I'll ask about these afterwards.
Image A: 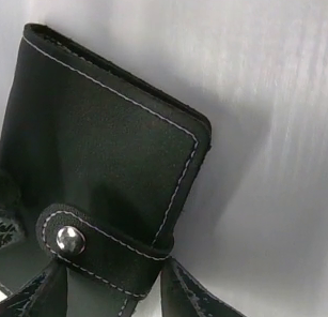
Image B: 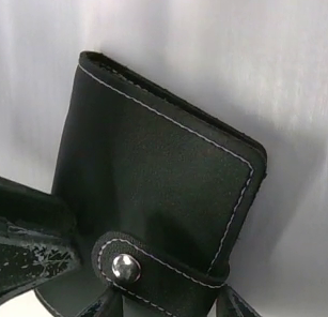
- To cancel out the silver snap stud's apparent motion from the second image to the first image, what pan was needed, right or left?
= left
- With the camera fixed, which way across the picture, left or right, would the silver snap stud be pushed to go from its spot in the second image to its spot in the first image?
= left
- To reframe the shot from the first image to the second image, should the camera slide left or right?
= left
